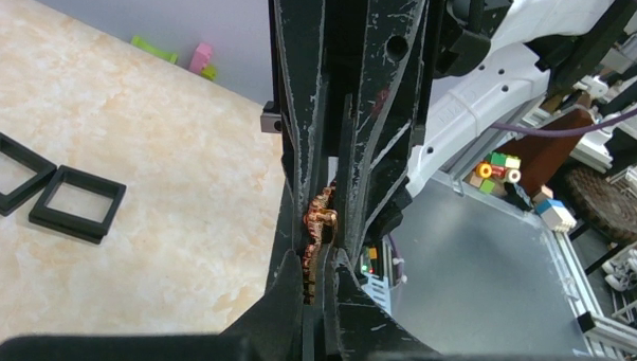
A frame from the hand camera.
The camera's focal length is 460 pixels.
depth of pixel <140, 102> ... 63.1 centimeters
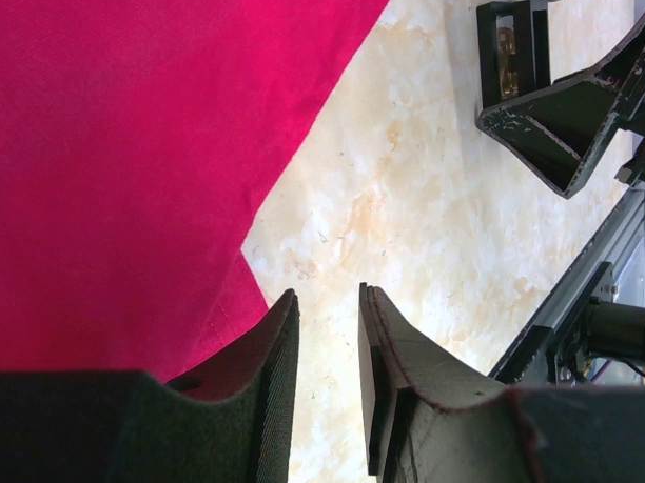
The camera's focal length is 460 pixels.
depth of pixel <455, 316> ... 30.8 centimeters
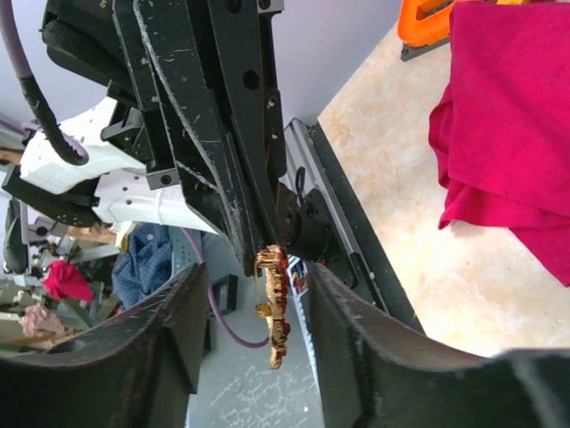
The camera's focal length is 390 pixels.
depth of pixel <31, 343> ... 286.0 centimeters
